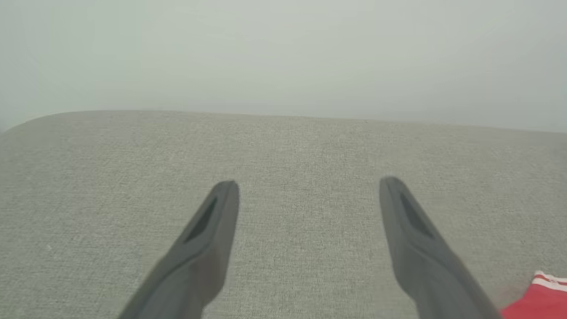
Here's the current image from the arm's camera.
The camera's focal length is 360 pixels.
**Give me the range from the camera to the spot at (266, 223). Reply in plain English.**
From the lens, the spot at (266, 223) is about 29.4 centimetres away.

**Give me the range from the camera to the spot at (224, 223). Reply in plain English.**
From the lens, the spot at (224, 223) is about 9.1 centimetres away.

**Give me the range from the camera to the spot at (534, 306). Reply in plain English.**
From the lens, the spot at (534, 306) is about 21.6 centimetres away.

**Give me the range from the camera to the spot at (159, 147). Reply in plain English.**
From the lens, the spot at (159, 147) is about 40.5 centimetres away.

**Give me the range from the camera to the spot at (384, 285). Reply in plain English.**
From the lens, the spot at (384, 285) is about 24.1 centimetres away.

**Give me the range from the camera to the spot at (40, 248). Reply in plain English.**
From the lens, the spot at (40, 248) is about 28.3 centimetres away.

